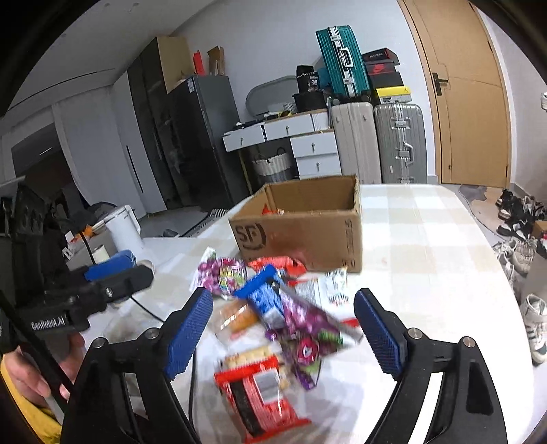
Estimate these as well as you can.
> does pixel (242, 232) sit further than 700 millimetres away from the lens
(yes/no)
No.
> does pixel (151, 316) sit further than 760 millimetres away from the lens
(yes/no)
No.
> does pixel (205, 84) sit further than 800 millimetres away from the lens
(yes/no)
Yes.
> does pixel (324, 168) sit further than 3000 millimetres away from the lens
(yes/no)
No.
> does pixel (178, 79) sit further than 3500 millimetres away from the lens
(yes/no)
No.
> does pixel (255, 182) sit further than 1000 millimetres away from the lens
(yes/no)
Yes.
